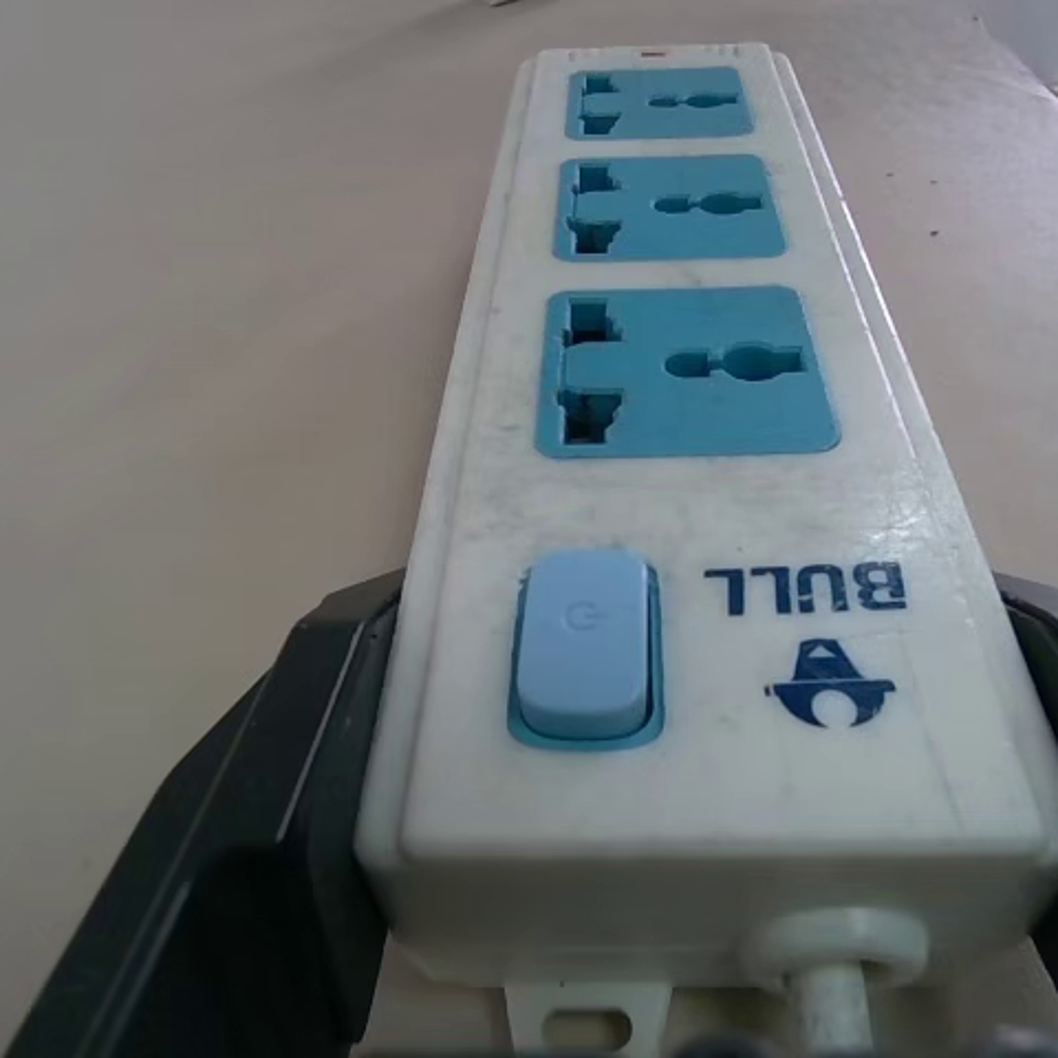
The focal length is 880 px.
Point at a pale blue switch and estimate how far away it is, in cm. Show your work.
Pixel: (583, 633)
Edge pixels: (519, 644), (649, 644)
Size in pixels = 649 - 519 = 130 px
Real size ~ 1.1 cm
Distance = focal length * real size / size in pixels = 880 * 1.1 / 130 = 7.4 cm
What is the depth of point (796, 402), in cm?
9.7
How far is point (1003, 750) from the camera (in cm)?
6.8
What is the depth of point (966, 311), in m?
0.157
